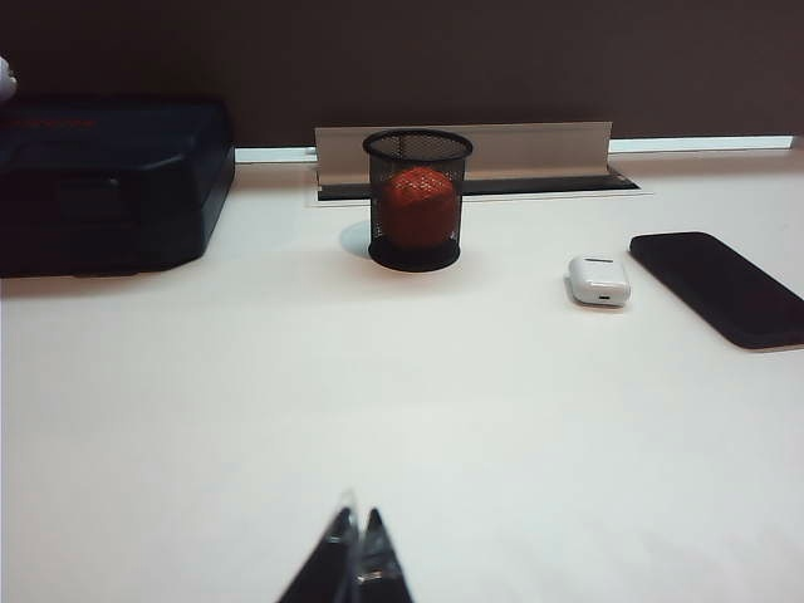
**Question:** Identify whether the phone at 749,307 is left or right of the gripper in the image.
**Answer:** The phone at 749,307? right.

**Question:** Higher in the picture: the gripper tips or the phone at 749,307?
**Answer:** In the picture, the phone at 749,307 appears higher than the gripper tips.

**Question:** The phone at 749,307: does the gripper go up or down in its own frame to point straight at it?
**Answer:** Shift down.

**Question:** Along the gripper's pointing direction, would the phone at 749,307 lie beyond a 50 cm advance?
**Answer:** no

